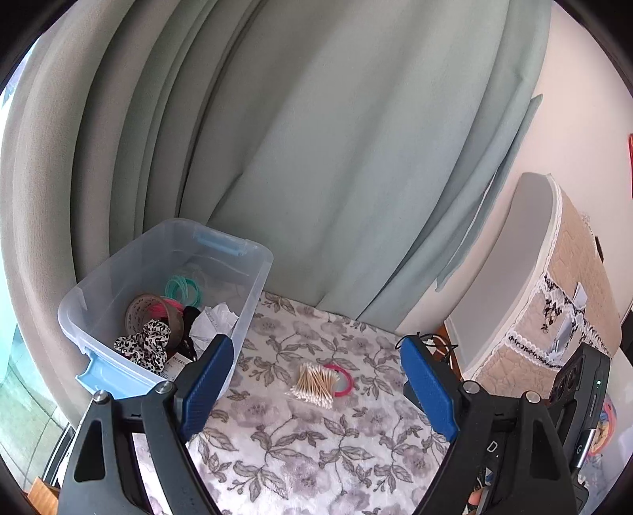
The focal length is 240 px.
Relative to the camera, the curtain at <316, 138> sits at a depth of 35 cm.
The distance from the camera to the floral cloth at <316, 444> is 30 cm.
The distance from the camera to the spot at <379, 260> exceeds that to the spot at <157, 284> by 11 cm.
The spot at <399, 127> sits 34 cm from the camera.
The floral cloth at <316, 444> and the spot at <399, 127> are 52 cm apart.
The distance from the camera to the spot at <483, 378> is 41 cm.
